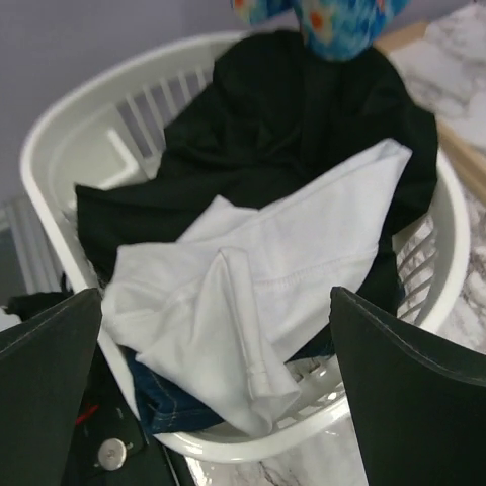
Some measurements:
Give me the side offset to the white laundry basket at (75, 132), measured from the fingertips. I need it in centimetres. Round it. Use a full sentence.
The lateral offset of the white laundry basket at (75, 132) from the gripper fingertips is 16 cm left.

How far ahead along the tool axis is the white laundry basket at (75, 132) from the TCP? I need it in centimetres. Round it. Use a full sentence.
Counting only the direction the gripper points, the white laundry basket at (75, 132) is ahead of the jaw tips by 30 cm.

